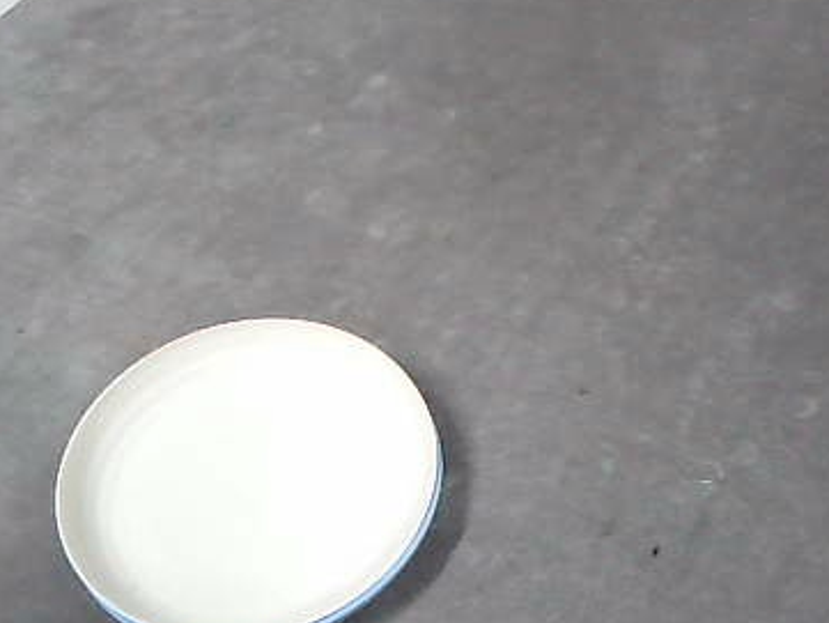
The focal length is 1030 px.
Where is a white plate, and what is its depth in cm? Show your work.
Pixel: (249, 481)
Endpoints: (65, 551), (431, 416)
Span in the image = sqrt((431 - 65)**2 + (551 - 416)**2) = 390 px
True span ~ 20.1 cm
Distance from the camera = focal length * true span / span in the image = 1030 * 20.1 / 390 = 53.1 cm
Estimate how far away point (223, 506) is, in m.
0.55
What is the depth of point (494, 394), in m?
0.57
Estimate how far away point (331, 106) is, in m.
0.78
